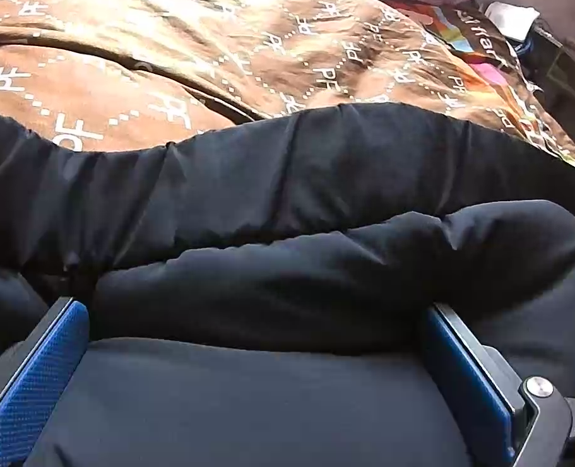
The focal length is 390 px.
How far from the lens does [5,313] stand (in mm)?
102

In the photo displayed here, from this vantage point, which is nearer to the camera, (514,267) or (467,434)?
(467,434)

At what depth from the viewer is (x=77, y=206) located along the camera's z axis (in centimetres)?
12.0

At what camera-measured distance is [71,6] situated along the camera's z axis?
0.28 meters

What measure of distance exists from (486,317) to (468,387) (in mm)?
42

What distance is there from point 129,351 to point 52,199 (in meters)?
0.06

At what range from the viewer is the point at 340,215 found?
124mm

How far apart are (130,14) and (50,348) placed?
33.8 centimetres

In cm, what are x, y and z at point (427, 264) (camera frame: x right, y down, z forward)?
(4.3, 1.0, 11.3)

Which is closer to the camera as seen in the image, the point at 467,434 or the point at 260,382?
the point at 467,434

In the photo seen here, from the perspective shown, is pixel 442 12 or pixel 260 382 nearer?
pixel 260 382

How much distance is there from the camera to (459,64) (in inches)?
20.34

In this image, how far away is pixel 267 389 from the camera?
0.340ft

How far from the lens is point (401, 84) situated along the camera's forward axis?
1.415 feet

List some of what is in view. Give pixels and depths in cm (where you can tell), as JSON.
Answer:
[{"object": "black padded jacket", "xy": [235, 197]}, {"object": "brown patterned quilt", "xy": [147, 21], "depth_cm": 31.2}]

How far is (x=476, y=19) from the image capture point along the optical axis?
114.1cm

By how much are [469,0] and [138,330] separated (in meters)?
1.69

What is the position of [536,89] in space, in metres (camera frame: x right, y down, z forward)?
(0.951, -0.504, 1.164)
